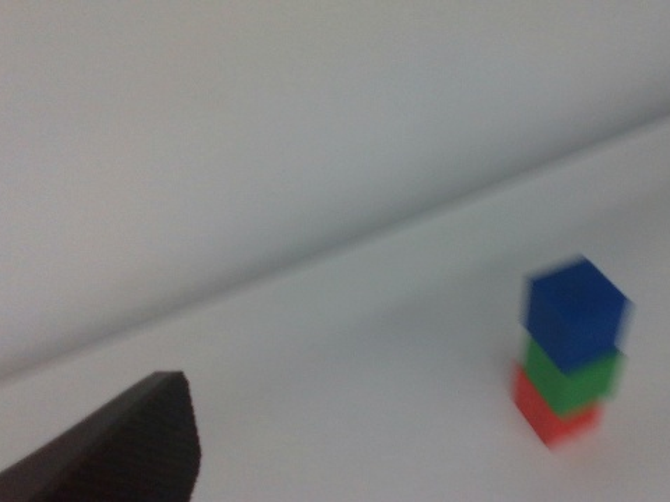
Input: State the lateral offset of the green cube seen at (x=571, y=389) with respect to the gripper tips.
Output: right: 108 millimetres
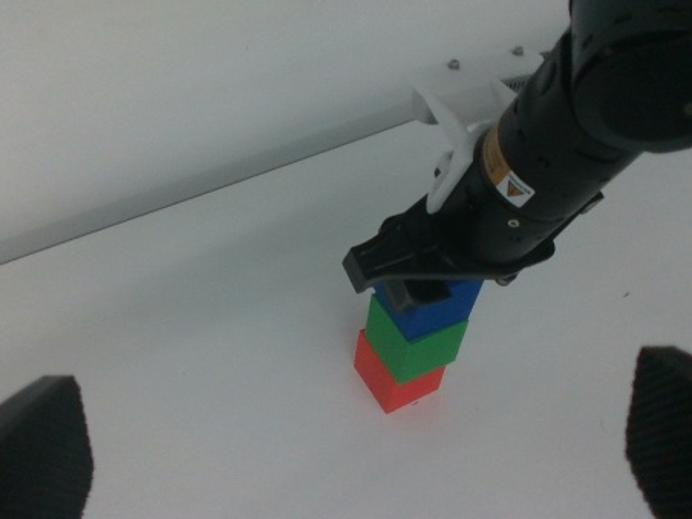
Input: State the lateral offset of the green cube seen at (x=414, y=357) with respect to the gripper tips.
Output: right: 55 millimetres
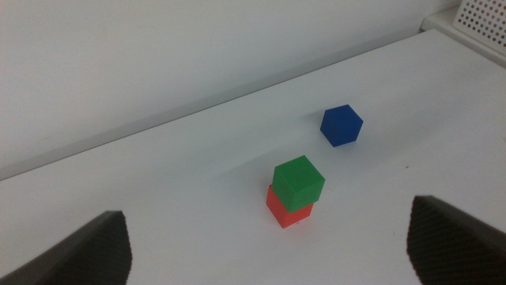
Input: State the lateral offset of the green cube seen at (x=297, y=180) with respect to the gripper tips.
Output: right: 55 millimetres
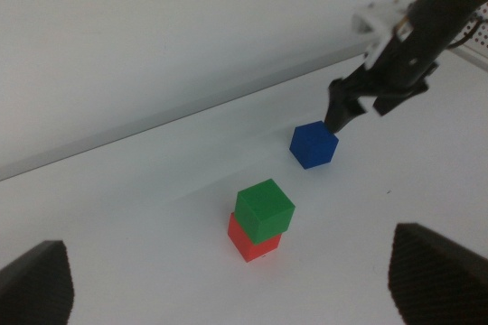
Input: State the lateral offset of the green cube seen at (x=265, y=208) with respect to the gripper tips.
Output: right: 57 millimetres
